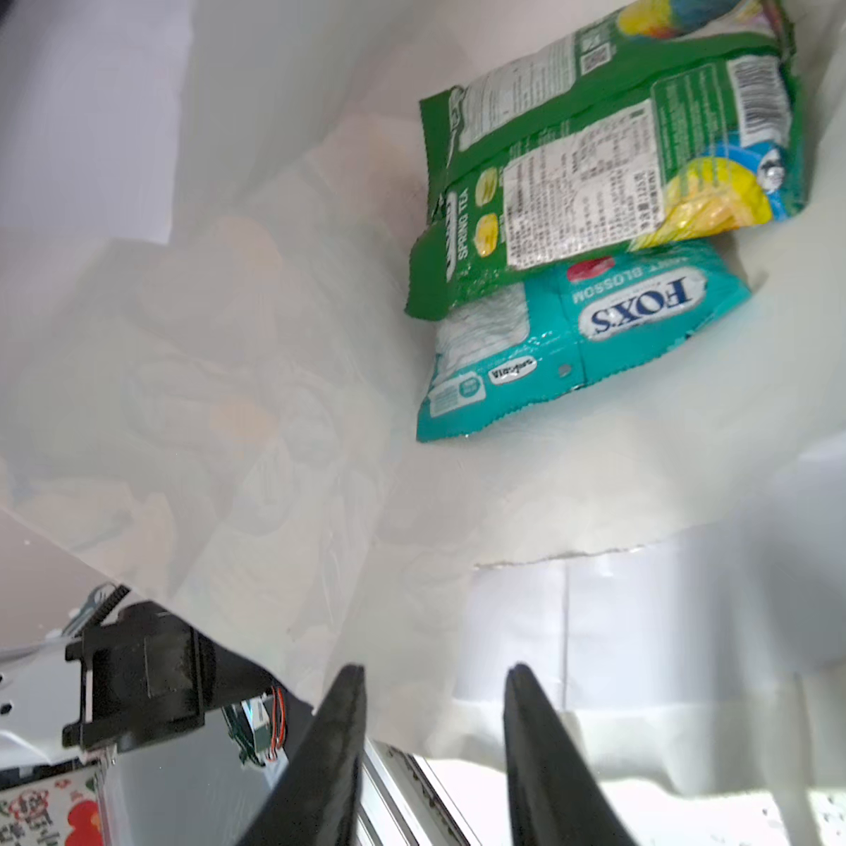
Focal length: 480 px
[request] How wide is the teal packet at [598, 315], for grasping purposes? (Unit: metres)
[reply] about 0.047 m
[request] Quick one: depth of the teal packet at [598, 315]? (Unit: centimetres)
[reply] about 17.8 cm
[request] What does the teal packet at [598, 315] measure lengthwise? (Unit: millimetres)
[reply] about 122 mm
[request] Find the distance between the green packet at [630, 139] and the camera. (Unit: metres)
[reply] about 0.172 m
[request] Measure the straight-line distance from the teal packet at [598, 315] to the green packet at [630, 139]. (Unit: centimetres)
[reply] about 6.0 cm
